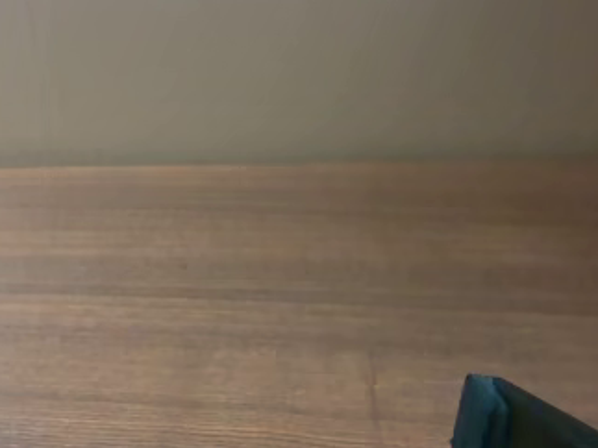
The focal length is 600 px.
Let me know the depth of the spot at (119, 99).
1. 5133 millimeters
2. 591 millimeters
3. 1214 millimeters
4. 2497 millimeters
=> 2
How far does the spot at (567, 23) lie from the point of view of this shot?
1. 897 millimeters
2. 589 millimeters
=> 2
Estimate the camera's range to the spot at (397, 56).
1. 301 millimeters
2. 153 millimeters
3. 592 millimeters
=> 3
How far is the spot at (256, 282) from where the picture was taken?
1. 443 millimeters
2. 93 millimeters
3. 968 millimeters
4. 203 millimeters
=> 1
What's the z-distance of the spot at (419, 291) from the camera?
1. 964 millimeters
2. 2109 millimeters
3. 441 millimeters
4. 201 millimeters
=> 3
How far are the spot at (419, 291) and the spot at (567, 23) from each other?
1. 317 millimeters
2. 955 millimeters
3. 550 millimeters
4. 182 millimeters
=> 1
